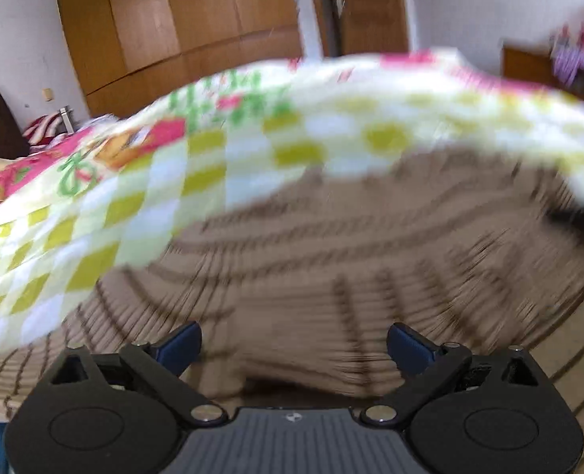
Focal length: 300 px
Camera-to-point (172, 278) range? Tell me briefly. Looks like 19.0 cm.
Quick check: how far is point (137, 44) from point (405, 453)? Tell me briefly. ~232.2 cm
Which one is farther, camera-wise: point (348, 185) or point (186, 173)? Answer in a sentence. Point (186, 173) sits farther back.
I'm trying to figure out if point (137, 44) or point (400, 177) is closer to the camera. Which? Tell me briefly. Closer: point (400, 177)
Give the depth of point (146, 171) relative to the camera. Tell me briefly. Roughly 37.4 cm from the viewpoint.
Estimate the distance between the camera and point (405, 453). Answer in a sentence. The camera is 4.2 cm from point (405, 453).
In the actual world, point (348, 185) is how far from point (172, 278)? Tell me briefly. Approximately 16.6 cm.
